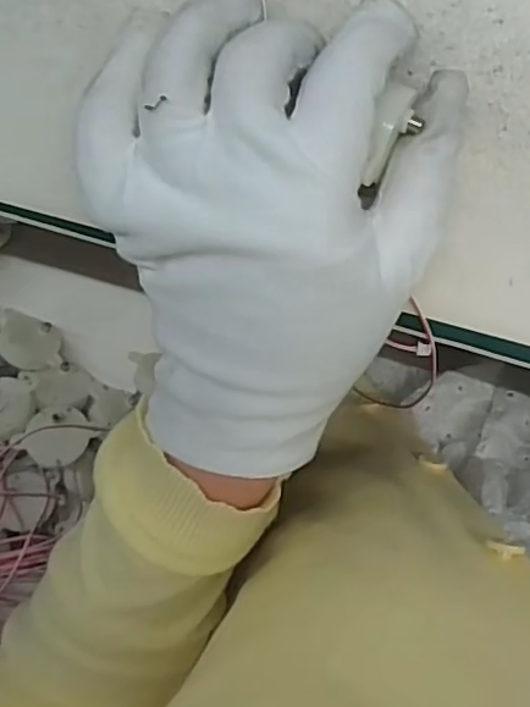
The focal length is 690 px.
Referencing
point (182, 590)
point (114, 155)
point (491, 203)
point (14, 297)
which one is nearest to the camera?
point (114, 155)

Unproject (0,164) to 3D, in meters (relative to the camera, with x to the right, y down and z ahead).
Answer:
(-0.092, -0.067, 0.244)

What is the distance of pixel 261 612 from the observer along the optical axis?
228 millimetres

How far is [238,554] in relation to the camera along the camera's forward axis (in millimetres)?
268

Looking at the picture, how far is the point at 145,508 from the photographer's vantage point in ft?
0.83

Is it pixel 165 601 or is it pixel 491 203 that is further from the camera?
pixel 165 601

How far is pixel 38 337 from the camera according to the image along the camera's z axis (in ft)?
1.35

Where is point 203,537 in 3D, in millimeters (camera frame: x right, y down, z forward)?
(-21, 63, 253)

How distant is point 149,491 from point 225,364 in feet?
0.20

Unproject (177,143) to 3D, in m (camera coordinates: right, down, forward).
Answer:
(-0.026, -0.062, 0.197)

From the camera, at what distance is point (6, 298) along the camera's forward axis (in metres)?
0.42

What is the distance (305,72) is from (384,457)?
174 millimetres

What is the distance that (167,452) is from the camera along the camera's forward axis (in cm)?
24.1

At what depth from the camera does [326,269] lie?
0.645 feet

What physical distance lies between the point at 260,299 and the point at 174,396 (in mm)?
53

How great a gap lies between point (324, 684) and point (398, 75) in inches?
7.39

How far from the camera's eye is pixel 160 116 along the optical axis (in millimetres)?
194

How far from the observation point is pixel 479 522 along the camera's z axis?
0.25 meters

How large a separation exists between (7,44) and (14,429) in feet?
0.71

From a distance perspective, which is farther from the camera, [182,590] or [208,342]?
[182,590]

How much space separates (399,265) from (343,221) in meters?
0.03

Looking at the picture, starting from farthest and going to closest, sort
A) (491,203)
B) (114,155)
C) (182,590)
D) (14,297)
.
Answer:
(14,297) > (182,590) > (491,203) > (114,155)
